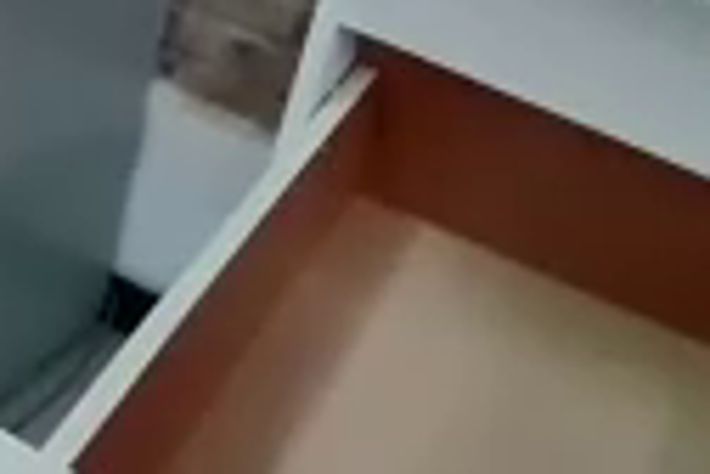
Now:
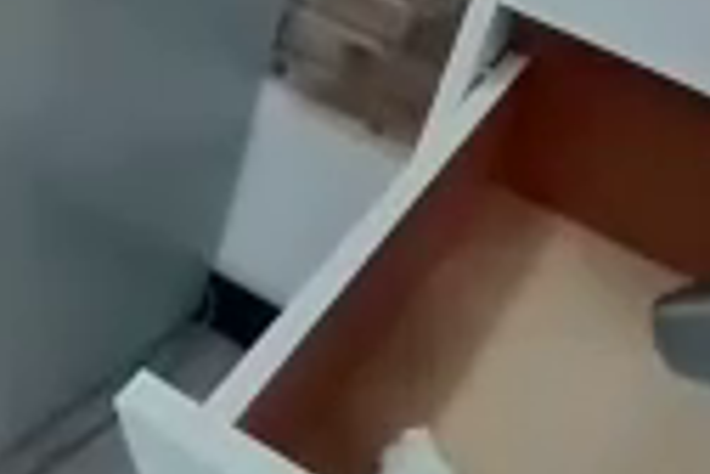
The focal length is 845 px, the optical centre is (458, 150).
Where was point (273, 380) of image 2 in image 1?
[109, 422]
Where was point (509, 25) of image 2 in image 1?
[353, 45]
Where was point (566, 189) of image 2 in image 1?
[425, 196]
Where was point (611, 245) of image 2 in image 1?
[475, 248]
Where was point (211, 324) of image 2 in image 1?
[113, 325]
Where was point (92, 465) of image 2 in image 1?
out of view
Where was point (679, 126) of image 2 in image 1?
[525, 134]
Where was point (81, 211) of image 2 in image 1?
out of view
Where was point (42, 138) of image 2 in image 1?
out of view
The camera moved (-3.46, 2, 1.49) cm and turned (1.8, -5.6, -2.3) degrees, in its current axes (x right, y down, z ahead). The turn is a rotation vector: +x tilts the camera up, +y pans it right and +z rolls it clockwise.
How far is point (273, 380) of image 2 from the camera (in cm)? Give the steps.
Match in image 1: (109, 422)
Lens distortion: too large to triangulate
Depth by eye ≈ 30.6 cm
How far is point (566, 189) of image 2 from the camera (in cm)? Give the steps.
Match in image 1: (425, 196)
Lens distortion: small
Corrected for the turn = (425, 196) rotated by (-1.8, 5.6, 2.3) degrees = (505, 223)
Parallax in x = 505 - 566 = -61 px
Pixels from centre = 505 - 458 = 47 px
Depth = (focal length · move right - pixels from centre · move ahead) / parallax = (845 · (-3.46) - 47 · 1.49) / (-61) = (-2923.7 - 70.03) / (-61) = -2993.73 / (-61) = 49.1 cm
